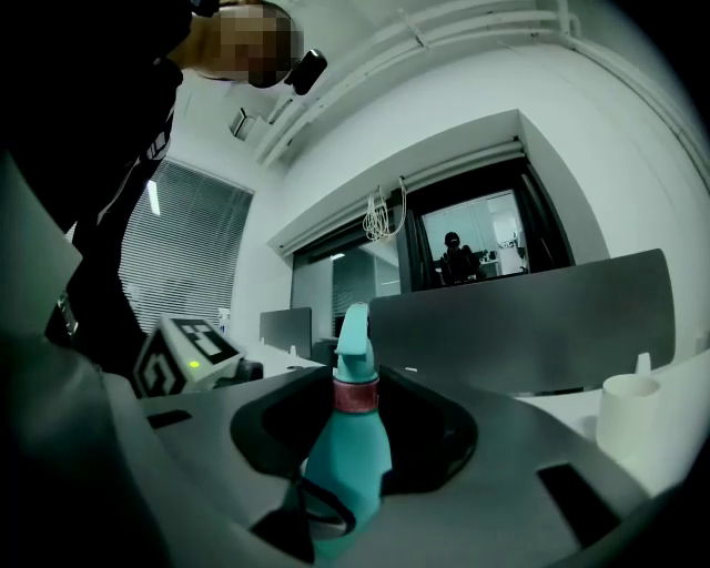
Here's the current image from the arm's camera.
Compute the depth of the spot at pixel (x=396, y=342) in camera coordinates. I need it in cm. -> Roughly 43.1 cm.
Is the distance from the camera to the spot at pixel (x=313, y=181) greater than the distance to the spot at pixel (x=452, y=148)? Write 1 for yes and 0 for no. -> 1
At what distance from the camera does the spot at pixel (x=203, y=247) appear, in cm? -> Roughly 117.6 cm.
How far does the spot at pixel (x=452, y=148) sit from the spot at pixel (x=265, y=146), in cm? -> Roughly 186.6 cm.
